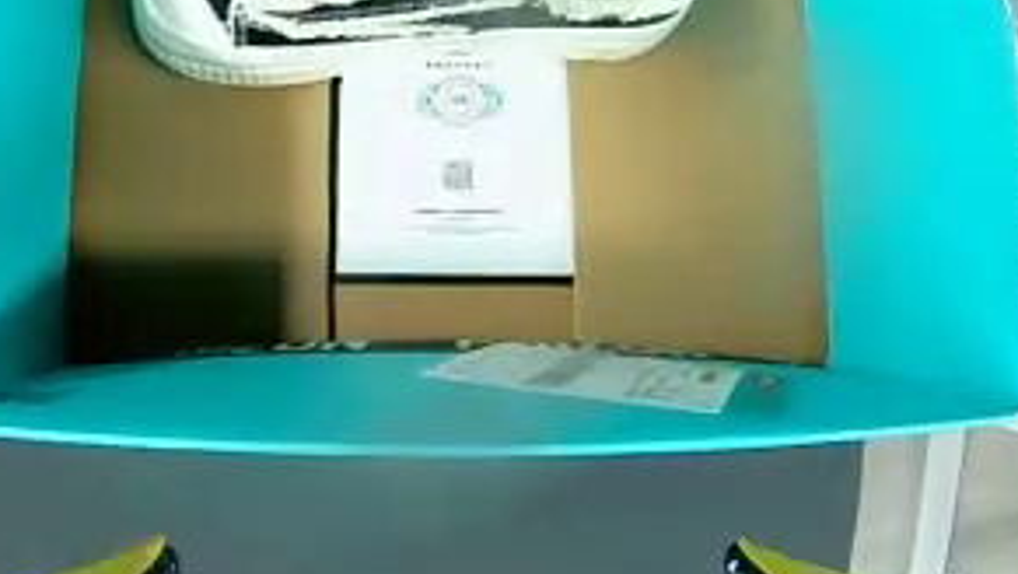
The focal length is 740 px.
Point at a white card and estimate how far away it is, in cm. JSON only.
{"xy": [456, 152], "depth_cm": 34.9}
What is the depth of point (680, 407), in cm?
22.1
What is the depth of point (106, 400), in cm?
23.3
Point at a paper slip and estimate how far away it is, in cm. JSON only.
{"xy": [596, 376], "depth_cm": 26.2}
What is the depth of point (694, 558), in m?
0.354
